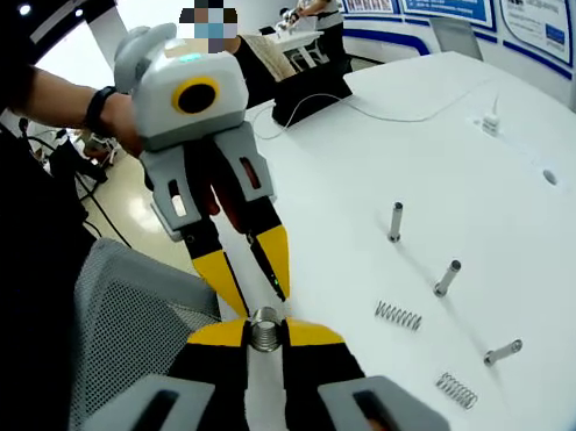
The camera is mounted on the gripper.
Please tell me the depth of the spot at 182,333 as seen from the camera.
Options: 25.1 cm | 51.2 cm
25.1 cm
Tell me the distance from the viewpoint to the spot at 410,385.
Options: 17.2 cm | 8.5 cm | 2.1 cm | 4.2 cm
17.2 cm
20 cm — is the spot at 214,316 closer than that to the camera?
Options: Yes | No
No
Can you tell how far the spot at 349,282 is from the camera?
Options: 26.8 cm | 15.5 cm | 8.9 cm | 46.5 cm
26.8 cm
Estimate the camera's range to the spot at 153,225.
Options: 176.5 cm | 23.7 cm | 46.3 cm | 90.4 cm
176.5 cm
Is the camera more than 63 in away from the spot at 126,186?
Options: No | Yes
Yes
